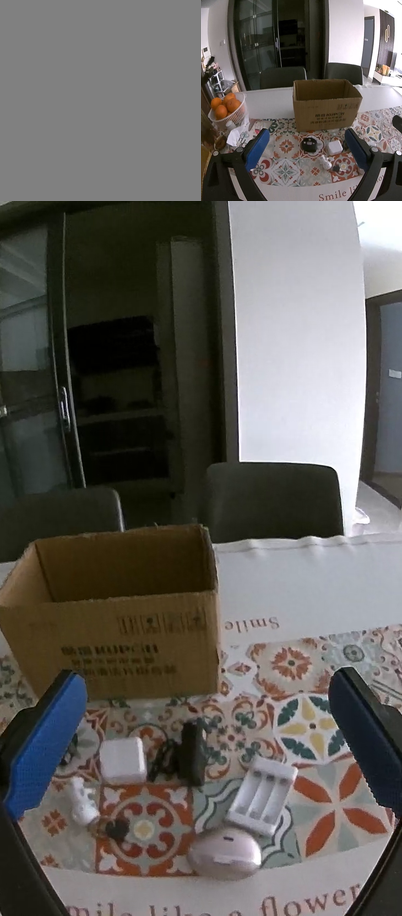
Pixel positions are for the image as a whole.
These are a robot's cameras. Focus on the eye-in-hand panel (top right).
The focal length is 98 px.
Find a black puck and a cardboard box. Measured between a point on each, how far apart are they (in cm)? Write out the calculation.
Black puck: at (309, 144), depth ≈ 30.4 cm
Cardboard box: at (326, 115), depth ≈ 32.4 cm
Offset across the image ≈ 11.1 cm
Depth offset = 32.4 − 30.4 = 2.0 cm
Distance = √(offset across the image² + depth offset²) = √(11.1² + 2.0²) = 11.3 cm
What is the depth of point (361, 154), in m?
0.07
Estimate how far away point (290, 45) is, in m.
2.57
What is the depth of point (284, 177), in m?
0.23
